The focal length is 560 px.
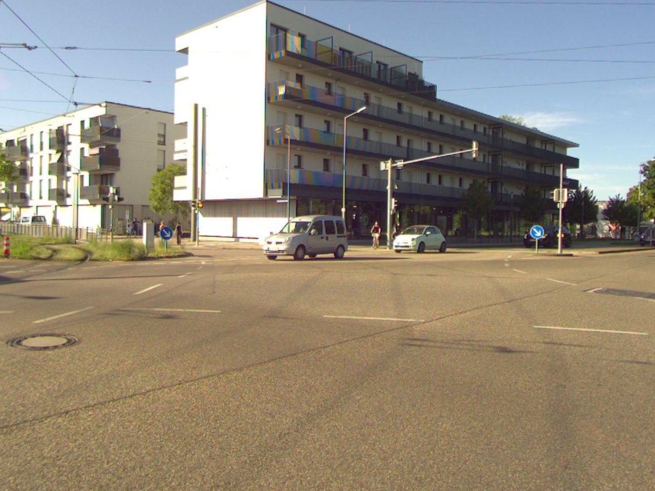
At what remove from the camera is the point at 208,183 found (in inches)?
1665

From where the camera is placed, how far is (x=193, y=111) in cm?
4235

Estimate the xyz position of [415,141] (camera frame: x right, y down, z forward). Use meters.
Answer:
(8.13, -9.48, 54.01)

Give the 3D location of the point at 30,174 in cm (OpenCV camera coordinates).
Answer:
(-3759, -866, 6669)

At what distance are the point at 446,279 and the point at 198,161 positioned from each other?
33.3 metres

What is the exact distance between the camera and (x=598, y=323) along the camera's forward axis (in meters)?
8.71

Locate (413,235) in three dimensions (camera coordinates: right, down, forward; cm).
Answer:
(456, -54, 3111)

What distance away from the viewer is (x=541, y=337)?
7436 mm

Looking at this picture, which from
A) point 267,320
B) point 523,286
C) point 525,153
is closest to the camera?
point 267,320

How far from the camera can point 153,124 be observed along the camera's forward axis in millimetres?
59434

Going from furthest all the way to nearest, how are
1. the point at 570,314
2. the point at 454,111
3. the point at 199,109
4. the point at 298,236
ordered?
the point at 454,111, the point at 199,109, the point at 298,236, the point at 570,314

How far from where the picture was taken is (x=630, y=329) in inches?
327

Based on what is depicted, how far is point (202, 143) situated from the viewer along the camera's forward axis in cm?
4273

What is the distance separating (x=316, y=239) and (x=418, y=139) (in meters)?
34.4

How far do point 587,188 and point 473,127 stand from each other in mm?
15812

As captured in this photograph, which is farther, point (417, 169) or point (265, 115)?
point (417, 169)

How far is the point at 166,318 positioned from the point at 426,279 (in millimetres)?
7088

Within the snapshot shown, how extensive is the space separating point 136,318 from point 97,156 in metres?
52.1

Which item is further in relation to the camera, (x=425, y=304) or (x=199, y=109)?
(x=199, y=109)

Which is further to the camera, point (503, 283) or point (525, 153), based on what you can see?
point (525, 153)

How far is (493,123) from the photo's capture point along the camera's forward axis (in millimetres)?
64411

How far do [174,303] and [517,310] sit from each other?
5.44 meters

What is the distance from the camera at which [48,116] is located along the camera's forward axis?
62904 mm
